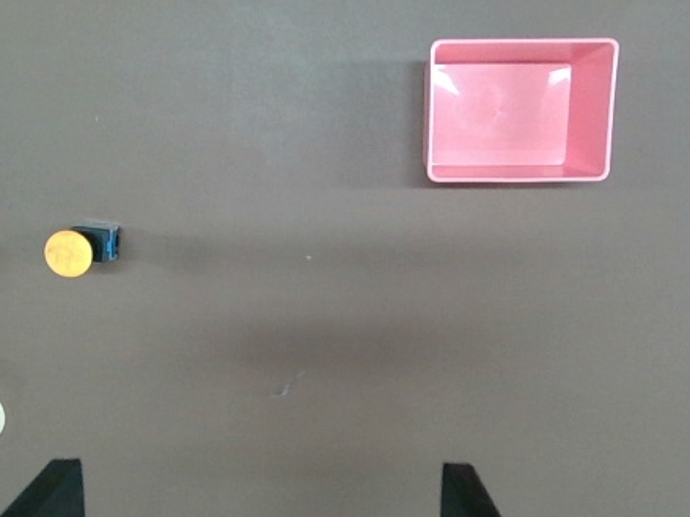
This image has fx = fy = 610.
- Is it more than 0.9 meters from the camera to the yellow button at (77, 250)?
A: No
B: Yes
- A: No
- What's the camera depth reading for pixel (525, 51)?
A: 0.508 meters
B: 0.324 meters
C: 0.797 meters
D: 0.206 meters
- A: 0.508 meters
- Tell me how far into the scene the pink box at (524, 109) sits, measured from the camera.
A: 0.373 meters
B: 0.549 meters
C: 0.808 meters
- B: 0.549 meters
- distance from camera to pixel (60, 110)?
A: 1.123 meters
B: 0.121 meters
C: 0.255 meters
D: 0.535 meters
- D: 0.535 meters
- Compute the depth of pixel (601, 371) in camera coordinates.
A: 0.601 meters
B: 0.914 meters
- A: 0.601 meters
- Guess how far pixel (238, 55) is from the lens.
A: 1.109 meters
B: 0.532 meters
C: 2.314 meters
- B: 0.532 meters
